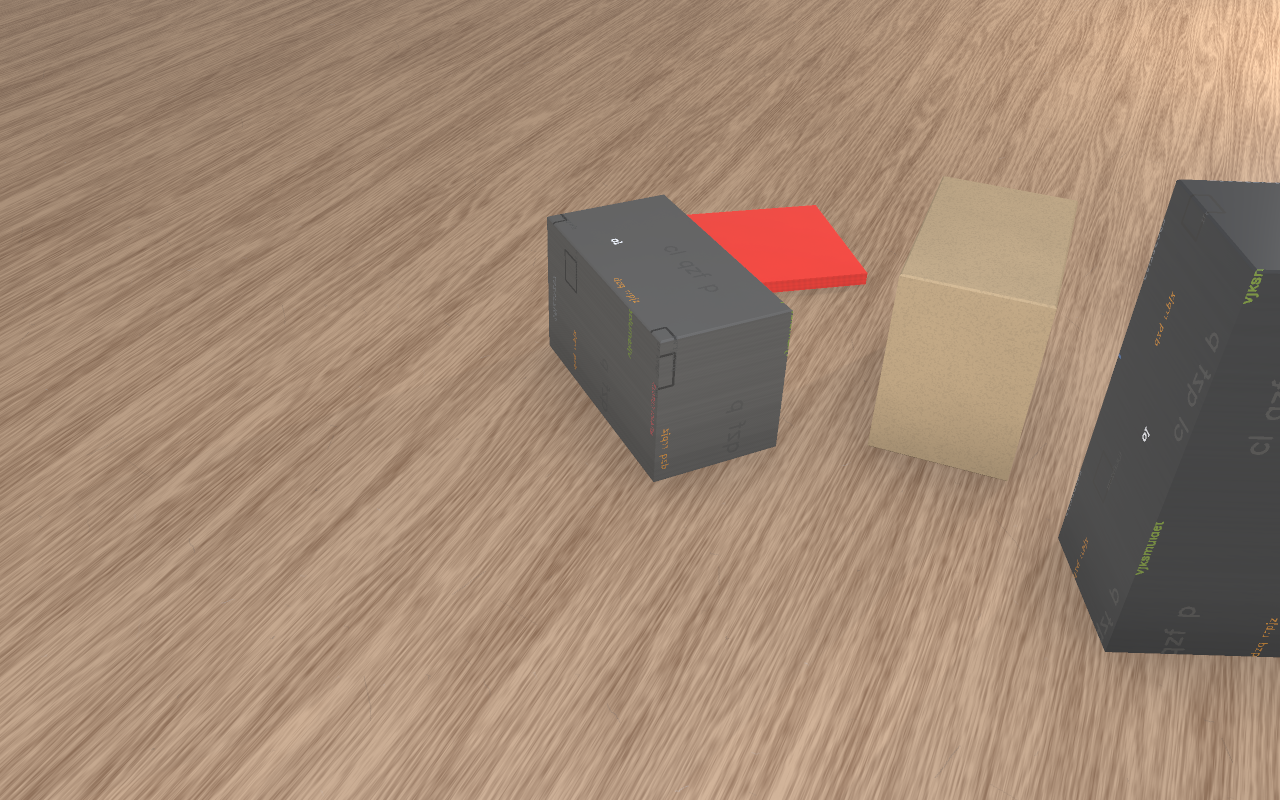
Along the camera's viewing axis, the spot at pixel (1223, 643) is 0.442 m out.
From the box located at (972, 325) to the spot at pixel (480, 657) it is 0.248 m.
A string stretched from the tile located at (785, 247) to the spot at pixel (1117, 649) would measure 0.325 m.
